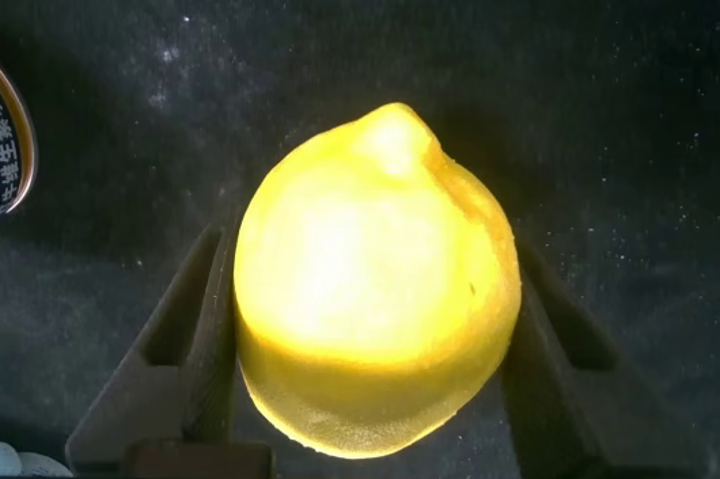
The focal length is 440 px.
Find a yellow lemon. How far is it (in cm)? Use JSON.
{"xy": [376, 276], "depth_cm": 8.1}
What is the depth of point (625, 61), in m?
0.10
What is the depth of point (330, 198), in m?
0.09
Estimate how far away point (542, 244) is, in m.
0.13
